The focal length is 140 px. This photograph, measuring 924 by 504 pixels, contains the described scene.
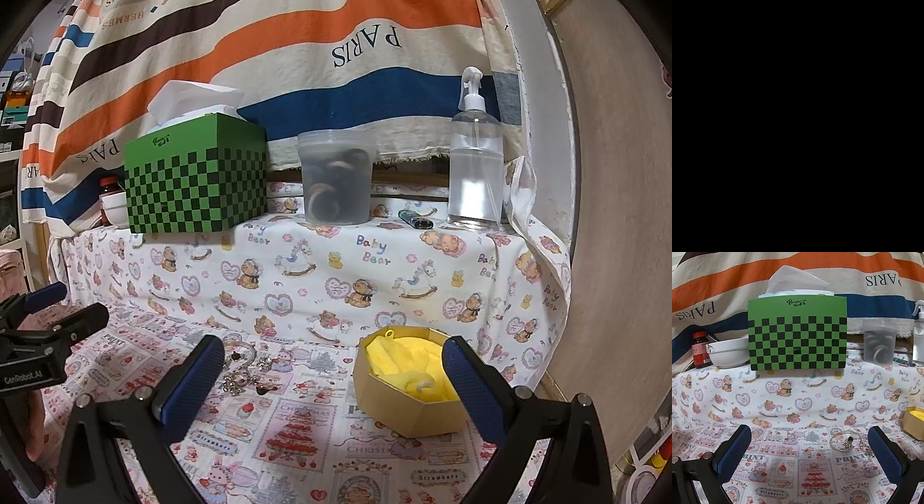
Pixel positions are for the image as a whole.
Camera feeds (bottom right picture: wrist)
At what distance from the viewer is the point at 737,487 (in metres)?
0.14

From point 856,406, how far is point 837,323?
180 millimetres

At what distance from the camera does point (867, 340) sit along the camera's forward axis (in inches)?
11.28

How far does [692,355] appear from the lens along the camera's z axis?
31.6 centimetres

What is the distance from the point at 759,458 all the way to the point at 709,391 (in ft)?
0.65

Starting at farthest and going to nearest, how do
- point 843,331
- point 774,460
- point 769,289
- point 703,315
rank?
1. point 703,315
2. point 769,289
3. point 843,331
4. point 774,460

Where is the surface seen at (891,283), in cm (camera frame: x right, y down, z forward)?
(23.3, -25.4, 23.6)

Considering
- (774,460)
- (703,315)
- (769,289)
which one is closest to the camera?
(774,460)

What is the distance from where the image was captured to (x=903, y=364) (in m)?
0.30

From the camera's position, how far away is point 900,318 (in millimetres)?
268

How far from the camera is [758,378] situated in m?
0.27

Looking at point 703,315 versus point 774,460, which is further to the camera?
point 703,315

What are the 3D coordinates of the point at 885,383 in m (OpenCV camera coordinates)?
(0.195, 0.011, 0.264)

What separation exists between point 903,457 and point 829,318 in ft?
0.71

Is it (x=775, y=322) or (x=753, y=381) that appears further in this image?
(x=753, y=381)

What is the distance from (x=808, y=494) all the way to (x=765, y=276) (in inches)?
17.58

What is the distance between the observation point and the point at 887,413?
11.22 inches

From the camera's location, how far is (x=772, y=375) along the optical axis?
26.6cm

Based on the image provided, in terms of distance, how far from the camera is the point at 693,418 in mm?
295

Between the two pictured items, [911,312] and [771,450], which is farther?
[911,312]

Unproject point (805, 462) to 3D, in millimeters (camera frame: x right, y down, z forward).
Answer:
(9, 137, 195)

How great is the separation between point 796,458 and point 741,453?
0.488ft

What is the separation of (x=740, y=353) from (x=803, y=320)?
0.14m
